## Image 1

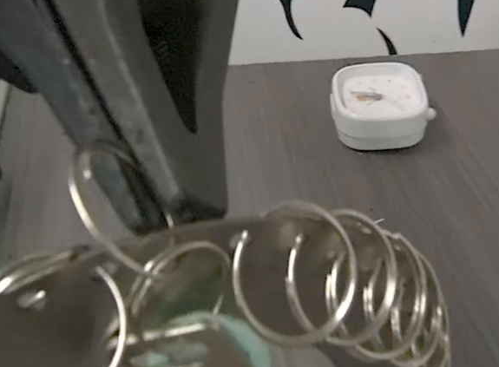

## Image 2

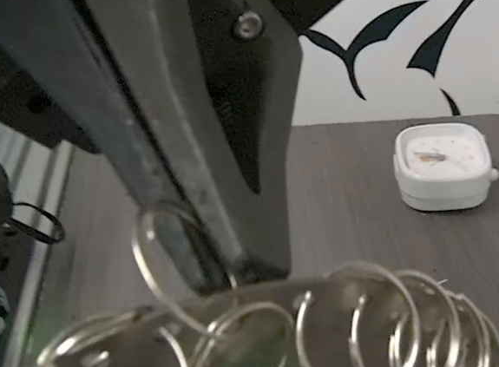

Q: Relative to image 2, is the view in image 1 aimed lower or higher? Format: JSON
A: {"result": "lower"}
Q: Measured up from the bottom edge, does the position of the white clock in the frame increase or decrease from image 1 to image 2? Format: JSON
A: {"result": "decrease"}
